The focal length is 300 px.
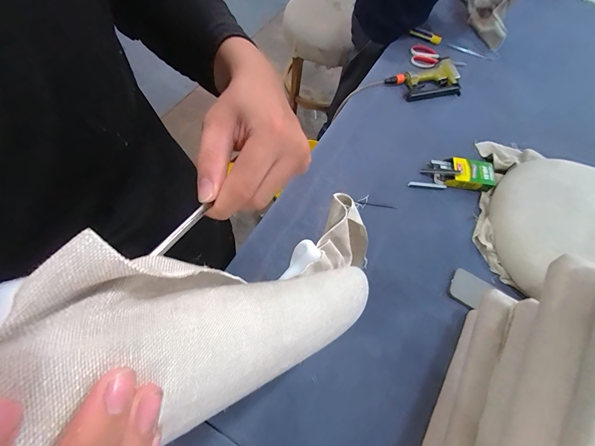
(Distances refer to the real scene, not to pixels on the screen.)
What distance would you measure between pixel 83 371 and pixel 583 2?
6.496 feet

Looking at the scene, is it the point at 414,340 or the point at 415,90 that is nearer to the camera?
the point at 414,340

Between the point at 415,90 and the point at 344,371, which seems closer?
the point at 344,371

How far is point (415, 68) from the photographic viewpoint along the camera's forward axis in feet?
3.353

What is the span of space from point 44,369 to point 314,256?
0.868ft

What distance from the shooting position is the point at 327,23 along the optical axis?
137.2 centimetres

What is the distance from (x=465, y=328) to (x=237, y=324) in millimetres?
659

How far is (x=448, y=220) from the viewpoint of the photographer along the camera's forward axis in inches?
30.43

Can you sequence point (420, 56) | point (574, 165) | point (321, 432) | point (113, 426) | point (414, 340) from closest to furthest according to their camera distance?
point (113, 426), point (321, 432), point (414, 340), point (574, 165), point (420, 56)

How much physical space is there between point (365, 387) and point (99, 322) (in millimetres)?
595

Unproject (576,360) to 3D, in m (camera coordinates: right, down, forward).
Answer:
(0.324, 0.159, 0.348)

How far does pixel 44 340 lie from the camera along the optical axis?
114mm

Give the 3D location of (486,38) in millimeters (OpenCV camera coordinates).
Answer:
(687, -671, 1087)

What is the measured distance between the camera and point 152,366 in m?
0.131

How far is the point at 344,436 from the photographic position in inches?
22.51

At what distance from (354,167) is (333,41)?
0.819 meters

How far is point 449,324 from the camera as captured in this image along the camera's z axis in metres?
0.667

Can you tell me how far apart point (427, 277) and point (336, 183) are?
0.325 m

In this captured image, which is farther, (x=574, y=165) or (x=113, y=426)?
(x=574, y=165)

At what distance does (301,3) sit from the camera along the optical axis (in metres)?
1.513

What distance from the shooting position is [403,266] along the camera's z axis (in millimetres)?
716

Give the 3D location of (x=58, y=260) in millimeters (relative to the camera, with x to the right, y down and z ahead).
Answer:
(-94, 14, 117)

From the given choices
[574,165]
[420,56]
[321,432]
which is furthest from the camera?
[420,56]
